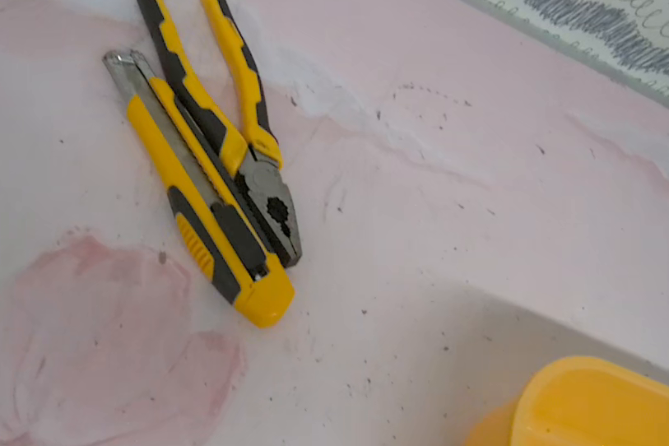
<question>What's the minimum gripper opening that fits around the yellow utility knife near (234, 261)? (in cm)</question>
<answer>3.2 cm.</answer>
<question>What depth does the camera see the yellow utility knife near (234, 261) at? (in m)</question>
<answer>0.264 m.</answer>
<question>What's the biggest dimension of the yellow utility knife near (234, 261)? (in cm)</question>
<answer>15.8 cm.</answer>
